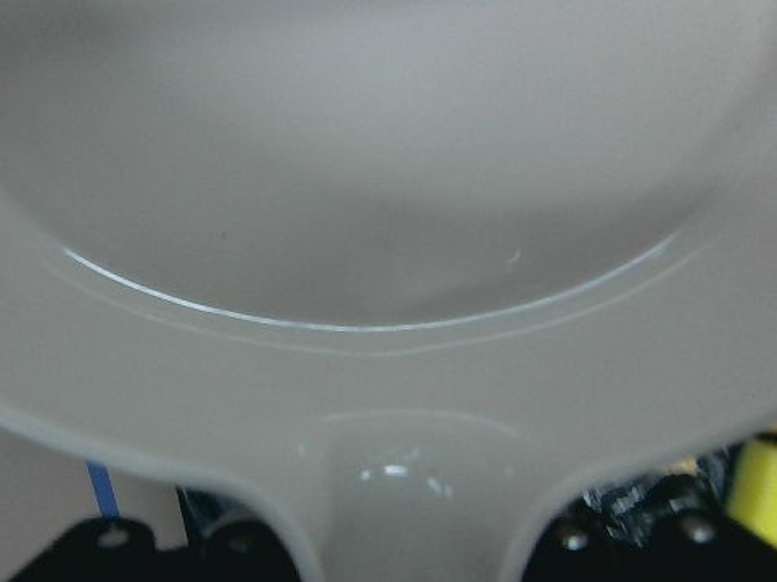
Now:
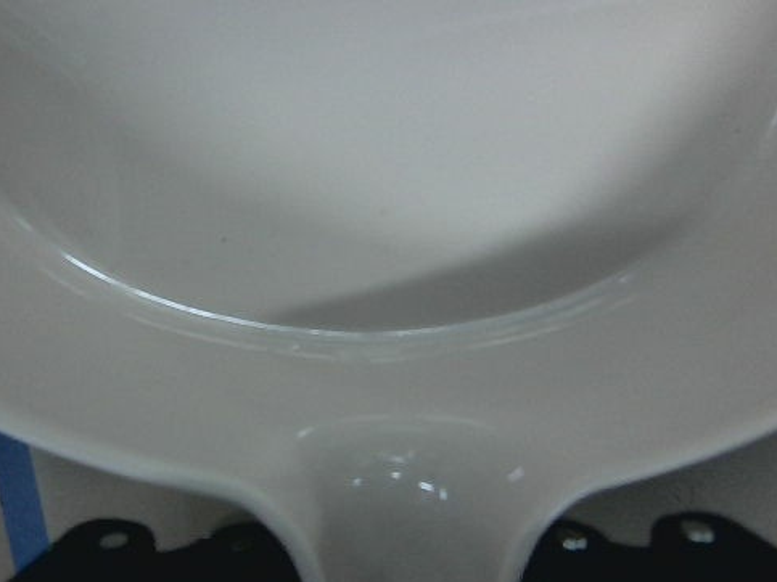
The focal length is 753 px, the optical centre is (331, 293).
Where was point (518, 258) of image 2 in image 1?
out of view
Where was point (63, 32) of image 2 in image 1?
out of view
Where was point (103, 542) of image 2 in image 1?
on the gripper
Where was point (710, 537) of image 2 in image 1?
on the gripper
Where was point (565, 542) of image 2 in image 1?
on the gripper
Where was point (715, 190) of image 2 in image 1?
out of view
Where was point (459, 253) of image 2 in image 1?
out of view
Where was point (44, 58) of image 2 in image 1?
out of view
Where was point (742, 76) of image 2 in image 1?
out of view
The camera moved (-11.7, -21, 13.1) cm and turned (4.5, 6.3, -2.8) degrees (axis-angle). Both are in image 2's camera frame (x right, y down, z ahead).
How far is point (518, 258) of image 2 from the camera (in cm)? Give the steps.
In image 1: out of view, so can't triangulate
Estimated depth ≈ 17.6 cm
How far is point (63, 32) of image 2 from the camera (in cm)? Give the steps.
In image 1: out of view, so can't triangulate
Estimated depth ≈ 16.3 cm
